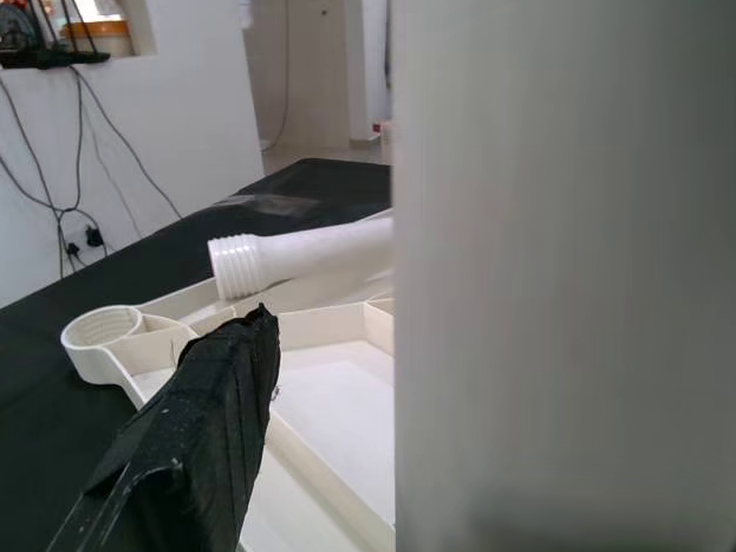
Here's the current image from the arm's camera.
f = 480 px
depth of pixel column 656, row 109 About 3.8 cm.
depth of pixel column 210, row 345 About 8.5 cm.
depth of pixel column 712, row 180 About 3.8 cm.
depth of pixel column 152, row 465 About 6.0 cm.
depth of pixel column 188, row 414 About 6.7 cm.
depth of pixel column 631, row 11 About 3.6 cm.
